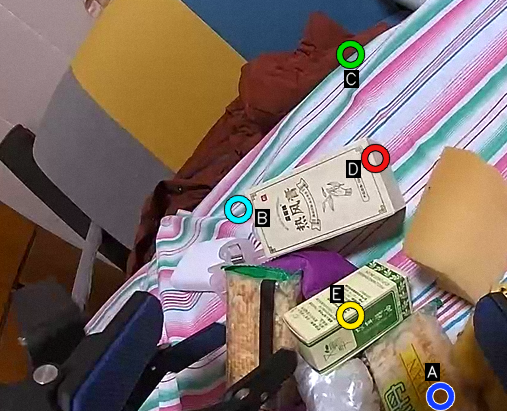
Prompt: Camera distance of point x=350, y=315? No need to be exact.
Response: roughly 190 millimetres

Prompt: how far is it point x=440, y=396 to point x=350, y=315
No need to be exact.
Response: roughly 66 millimetres

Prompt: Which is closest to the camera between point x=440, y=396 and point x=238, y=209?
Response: point x=440, y=396

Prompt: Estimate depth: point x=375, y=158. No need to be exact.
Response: roughly 224 millimetres

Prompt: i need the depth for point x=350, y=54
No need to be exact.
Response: roughly 404 millimetres

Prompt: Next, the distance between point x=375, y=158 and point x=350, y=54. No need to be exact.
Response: roughly 236 millimetres

